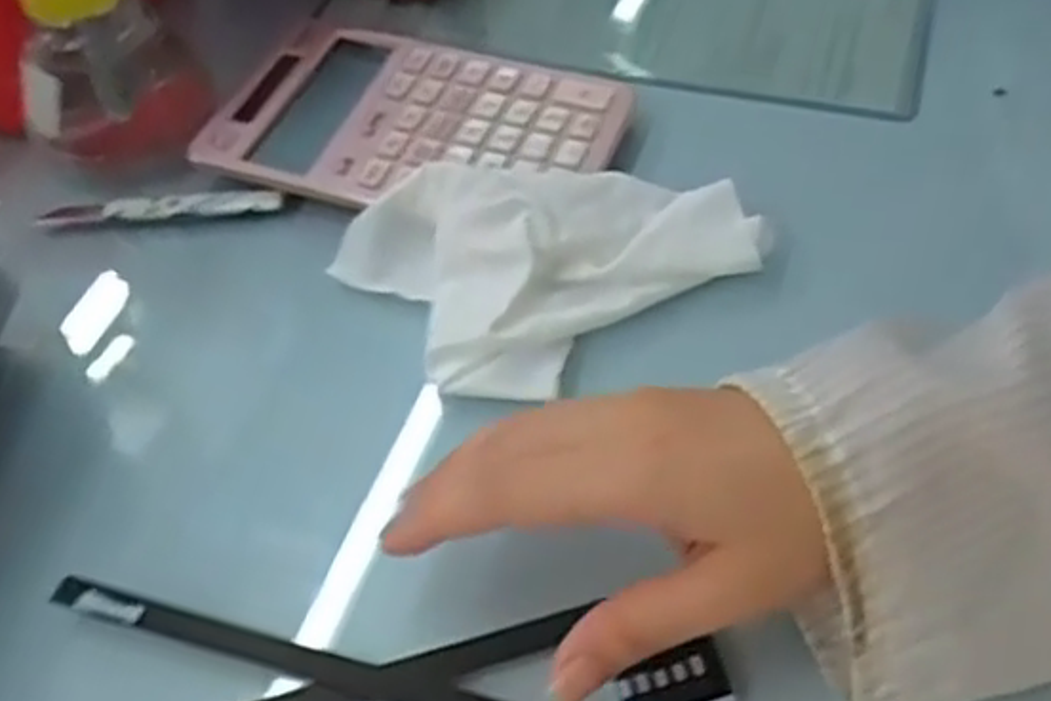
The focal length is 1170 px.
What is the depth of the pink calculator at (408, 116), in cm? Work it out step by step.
Edge pixels: (238, 90), (610, 167)
True size parallel to the image plane: about 17.0 cm
Size in the image = sqrt((610 - 238)^2 + (167 - 90)^2) = 380 px
Distance from the camera = focal length * true size / size in the image = 1170 * 17.0 / 380 = 52.3 cm
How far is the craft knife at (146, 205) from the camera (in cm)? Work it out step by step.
Edge pixels: (37, 218), (287, 199)
True size parallel to the image plane: about 10.9 cm
Size in the image = sqrt((287 - 37)^2 + (218 - 199)^2) = 251 px
Distance from the camera = focal length * true size / size in the image = 1170 * 10.9 / 251 = 50.8 cm
